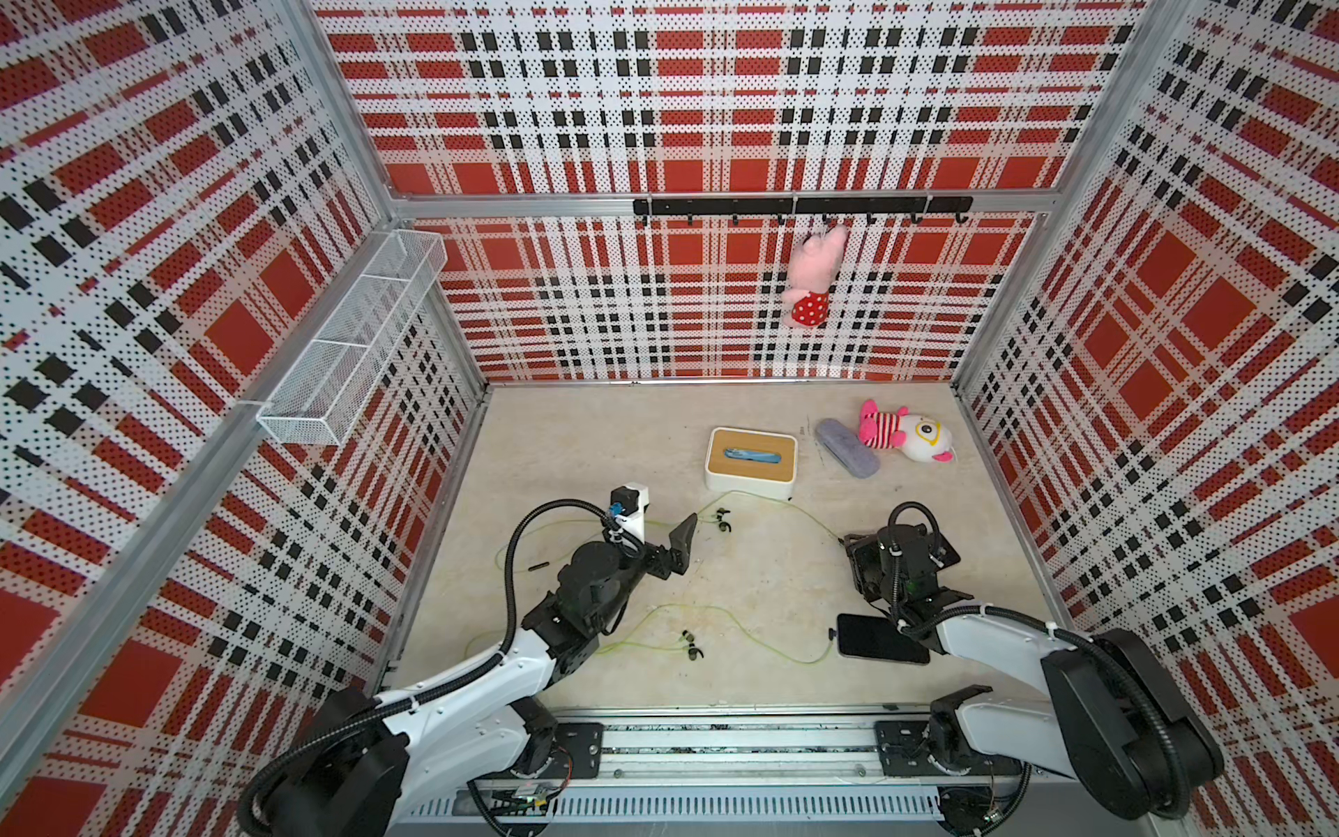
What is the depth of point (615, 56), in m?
0.754
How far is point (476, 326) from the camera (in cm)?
114.1
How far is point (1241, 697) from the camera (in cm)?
63.4
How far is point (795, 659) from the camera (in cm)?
83.8
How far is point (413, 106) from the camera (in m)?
0.806
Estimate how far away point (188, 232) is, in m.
0.570
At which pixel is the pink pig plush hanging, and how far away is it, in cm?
(812, 264), 93.3 cm
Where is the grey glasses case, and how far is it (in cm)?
(840, 440), 108.6 cm
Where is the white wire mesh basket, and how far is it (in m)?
(313, 402), 0.694 m
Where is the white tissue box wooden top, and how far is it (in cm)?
(763, 464), 106.0 cm
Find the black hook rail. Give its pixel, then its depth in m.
(918, 206), 0.892 m
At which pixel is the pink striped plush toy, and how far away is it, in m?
(923, 439), 1.028 m
